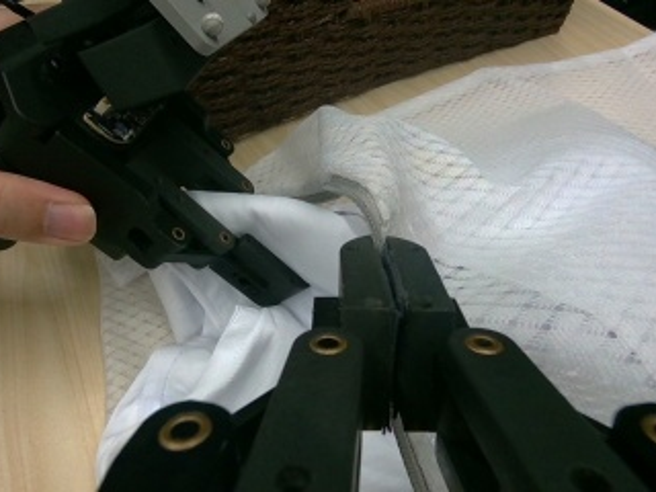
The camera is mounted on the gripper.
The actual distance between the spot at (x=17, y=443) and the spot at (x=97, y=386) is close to four centimetres.
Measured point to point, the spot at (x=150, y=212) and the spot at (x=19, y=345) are fourteen centimetres apart.
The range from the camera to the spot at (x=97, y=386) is twenty-two centimetres.
